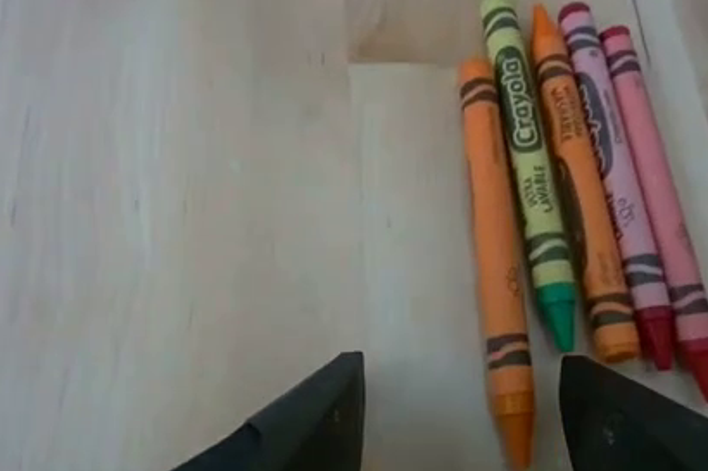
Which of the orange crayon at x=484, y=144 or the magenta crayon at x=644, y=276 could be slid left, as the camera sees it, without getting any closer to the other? The orange crayon
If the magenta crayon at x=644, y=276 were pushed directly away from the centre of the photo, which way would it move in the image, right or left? Right
